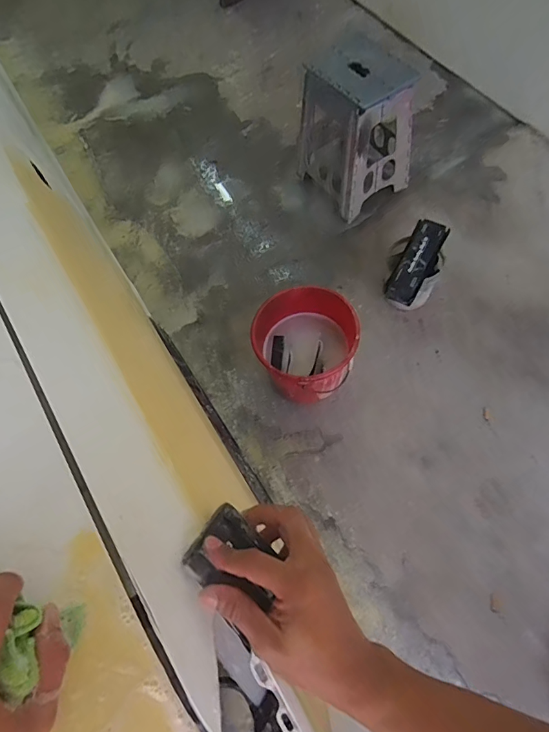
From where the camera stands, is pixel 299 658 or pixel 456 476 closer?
pixel 299 658

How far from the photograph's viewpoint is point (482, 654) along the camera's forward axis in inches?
38.90

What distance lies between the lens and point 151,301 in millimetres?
1494

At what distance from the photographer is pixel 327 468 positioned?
1.193m

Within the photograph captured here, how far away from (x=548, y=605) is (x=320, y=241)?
1210 millimetres

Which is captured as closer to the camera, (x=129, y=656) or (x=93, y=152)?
(x=129, y=656)

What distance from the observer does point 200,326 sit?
1444 millimetres

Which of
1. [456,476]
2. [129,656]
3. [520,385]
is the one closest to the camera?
[129,656]

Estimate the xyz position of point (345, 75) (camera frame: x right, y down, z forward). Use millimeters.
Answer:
(212, -865, 1302)

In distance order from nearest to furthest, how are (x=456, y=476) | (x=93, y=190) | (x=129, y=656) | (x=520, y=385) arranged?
(x=129, y=656), (x=456, y=476), (x=520, y=385), (x=93, y=190)

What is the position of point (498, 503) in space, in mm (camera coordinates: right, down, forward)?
(569, 349, 1113)

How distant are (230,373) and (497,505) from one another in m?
0.808

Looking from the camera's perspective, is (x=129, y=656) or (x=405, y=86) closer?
(x=129, y=656)

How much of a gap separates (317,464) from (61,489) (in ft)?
3.048

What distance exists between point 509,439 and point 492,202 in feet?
3.015

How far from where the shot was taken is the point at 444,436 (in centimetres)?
120.0

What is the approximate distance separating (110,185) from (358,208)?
3.317 ft

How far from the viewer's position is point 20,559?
0.299 m

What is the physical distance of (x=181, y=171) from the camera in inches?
73.13

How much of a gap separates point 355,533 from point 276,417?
37.1cm

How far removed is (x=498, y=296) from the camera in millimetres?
1424

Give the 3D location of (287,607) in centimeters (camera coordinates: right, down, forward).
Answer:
(1.0, 17.4, 31.6)

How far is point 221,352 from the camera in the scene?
1384mm
